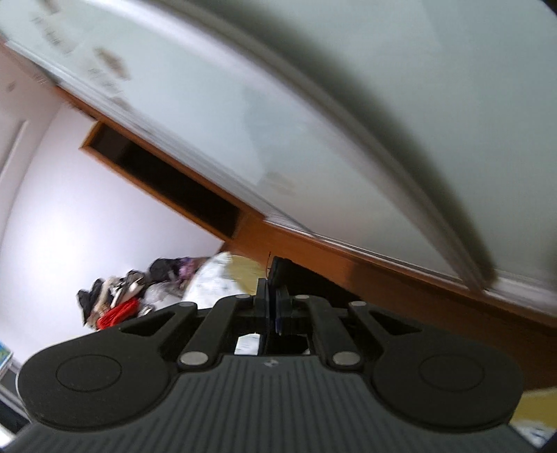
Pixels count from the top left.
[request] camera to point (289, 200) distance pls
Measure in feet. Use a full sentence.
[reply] Seen from the camera, point (289, 200) lies at a depth of 2.5 feet.
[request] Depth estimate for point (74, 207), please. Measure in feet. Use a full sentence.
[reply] Along the camera's viewing axis, point (74, 207) is 7.6 feet out.
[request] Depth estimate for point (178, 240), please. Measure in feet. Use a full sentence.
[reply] Seen from the camera, point (178, 240) lies at a depth of 9.0 feet.
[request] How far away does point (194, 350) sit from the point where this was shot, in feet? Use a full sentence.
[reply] The depth at point (194, 350) is 0.2 feet.
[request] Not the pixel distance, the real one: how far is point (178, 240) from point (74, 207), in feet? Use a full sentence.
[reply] Measured in 3D, the distance from point (178, 240) to point (74, 207) is 4.3 feet.
